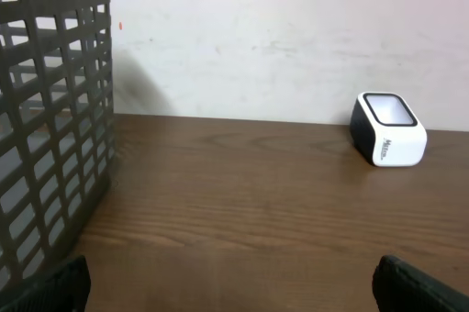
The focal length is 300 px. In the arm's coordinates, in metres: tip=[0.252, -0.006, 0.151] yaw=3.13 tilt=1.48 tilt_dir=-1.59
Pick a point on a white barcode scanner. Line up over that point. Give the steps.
White barcode scanner: at (388, 133)
Spot straight below the gripper: below the picture
Offset right in the picture ≈ 0.247 m
Offset up in the picture ≈ 0.353 m
Picture right, in the arm's axes = (cos(yaw), sin(yaw)) = (cos(3.13), sin(3.13)) = (-1.000, 0.012)
Picture up, in the arm's axes = (-sin(yaw), cos(yaw)) = (-0.012, -1.000)
Move = offset right × picture right + offset up × picture up = 0.247 × (-1.000, 0.012) + 0.353 × (-0.012, -1.000) = (-0.251, -0.350) m
Target = tip + move = (0.252, -0.006) + (-0.251, -0.350) = (0.001, -0.356) m
Length of the move = √((-0.251)² + (-0.350)²) = 0.431 m
Lined up before moving (within 0.02 m)? 0.431 ≥ 0.02, so no
